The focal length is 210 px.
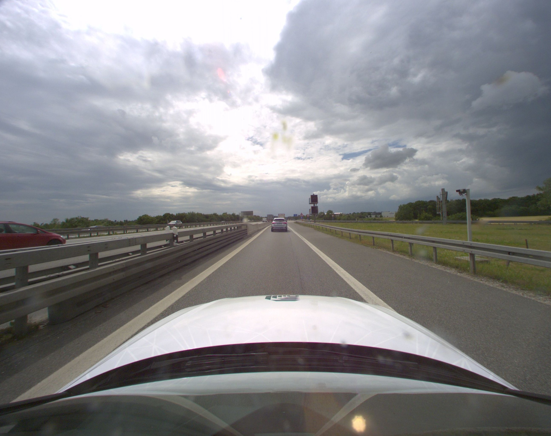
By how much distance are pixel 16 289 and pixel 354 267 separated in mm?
6660

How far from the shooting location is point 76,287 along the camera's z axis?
10.0ft

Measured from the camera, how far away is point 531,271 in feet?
21.2

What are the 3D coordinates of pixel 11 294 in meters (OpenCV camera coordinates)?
(-3.01, 0.86, 2.32)

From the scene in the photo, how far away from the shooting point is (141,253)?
5118 mm

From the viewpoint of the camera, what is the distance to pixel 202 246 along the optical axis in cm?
891

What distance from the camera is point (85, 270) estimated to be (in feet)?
11.7

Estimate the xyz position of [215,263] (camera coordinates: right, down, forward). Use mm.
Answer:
(-2298, 1662, 7439)

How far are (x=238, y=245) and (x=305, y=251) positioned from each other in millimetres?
4196

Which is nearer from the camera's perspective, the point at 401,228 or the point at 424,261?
the point at 424,261

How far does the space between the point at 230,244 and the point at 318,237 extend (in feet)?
23.2

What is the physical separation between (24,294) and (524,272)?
10.8 m

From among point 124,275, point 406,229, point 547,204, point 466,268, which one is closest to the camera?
point 124,275

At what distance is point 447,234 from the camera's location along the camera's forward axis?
19.2 m

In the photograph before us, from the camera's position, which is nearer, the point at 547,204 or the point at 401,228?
the point at 401,228

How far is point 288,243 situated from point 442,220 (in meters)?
56.4

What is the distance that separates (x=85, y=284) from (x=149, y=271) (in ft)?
6.37

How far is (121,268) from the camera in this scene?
3.89 m

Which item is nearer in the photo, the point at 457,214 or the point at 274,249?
the point at 274,249

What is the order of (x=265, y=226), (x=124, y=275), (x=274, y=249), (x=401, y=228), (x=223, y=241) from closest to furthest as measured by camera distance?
(x=124, y=275) → (x=274, y=249) → (x=223, y=241) → (x=401, y=228) → (x=265, y=226)

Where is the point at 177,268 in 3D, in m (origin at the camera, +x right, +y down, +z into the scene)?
(-3.13, 1.57, 6.36)

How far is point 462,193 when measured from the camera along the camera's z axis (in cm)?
765

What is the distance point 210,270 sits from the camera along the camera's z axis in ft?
20.2
